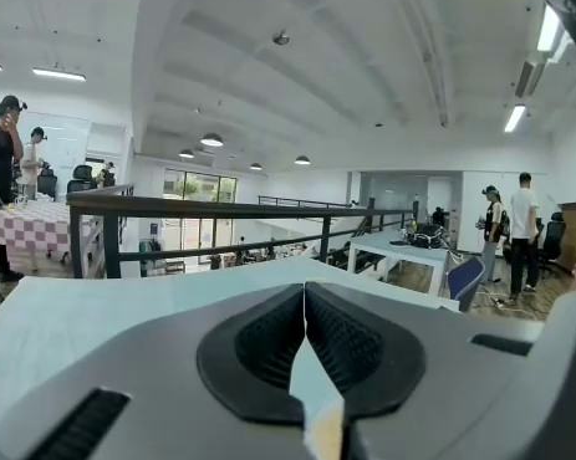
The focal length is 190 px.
| range to the surface at <387, 198> (meters) | 5.0 |
| relative depth the surface at <355, 147> wrt the surface at <255, 39> (meters) | 3.0 |
| camera-nearest of the surface at <208, 190> and the surface at <208, 286> | surface at <208, 286> |
